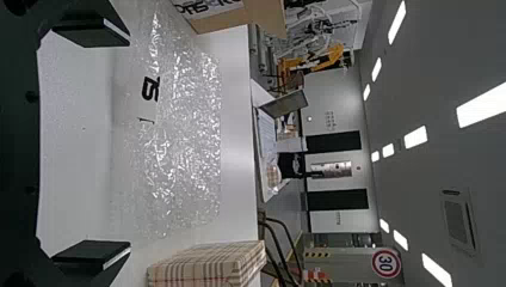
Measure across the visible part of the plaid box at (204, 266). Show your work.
Actual span: about 13.6 cm
Edge pixels: (148, 269), (265, 263)
Span in the image = sqrt((265 - 148)^2 + (269 - 263)^2) = 117 px
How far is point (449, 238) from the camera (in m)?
3.856
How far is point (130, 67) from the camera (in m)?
0.285
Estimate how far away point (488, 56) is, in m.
2.665
